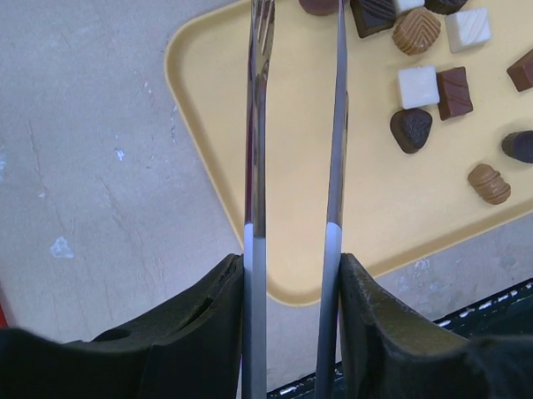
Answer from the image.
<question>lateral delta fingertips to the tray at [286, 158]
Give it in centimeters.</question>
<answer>left 1.2cm</answer>
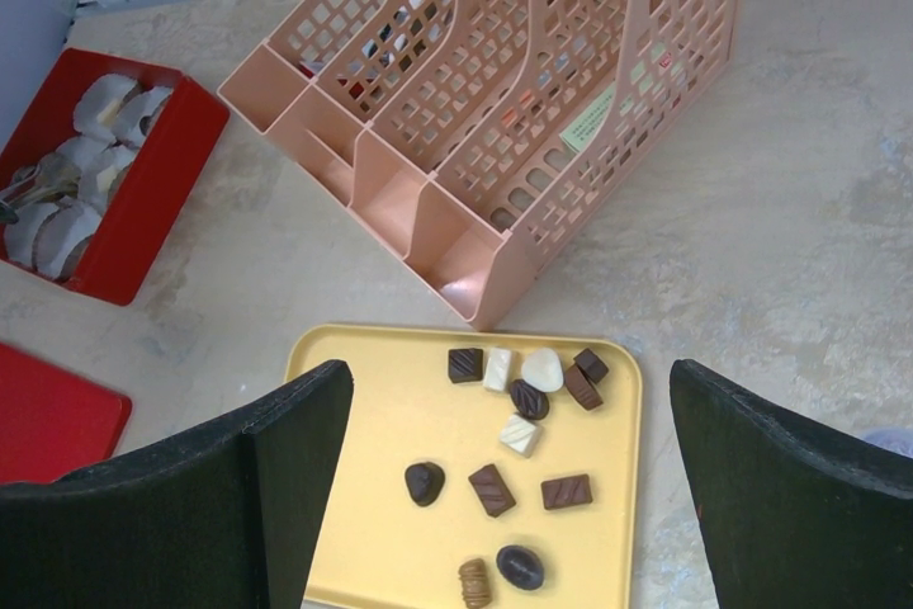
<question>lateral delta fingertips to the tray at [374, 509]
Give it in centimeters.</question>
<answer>left 11.1cm</answer>
